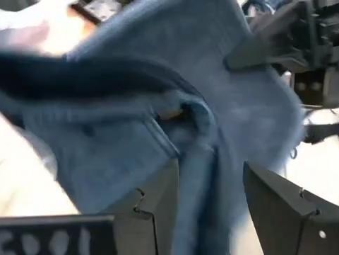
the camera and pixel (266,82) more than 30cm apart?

no

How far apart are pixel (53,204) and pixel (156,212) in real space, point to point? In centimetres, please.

30.7

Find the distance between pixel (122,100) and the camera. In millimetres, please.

194

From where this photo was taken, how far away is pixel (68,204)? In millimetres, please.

329

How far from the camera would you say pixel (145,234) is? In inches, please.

2.0

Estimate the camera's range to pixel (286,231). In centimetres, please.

6.5

